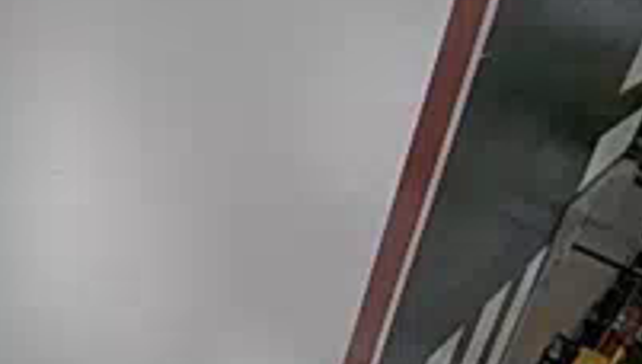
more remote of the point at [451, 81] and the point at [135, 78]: The point at [451, 81].
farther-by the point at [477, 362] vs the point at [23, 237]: 18.3 ft.
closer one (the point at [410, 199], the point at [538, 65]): The point at [410, 199].
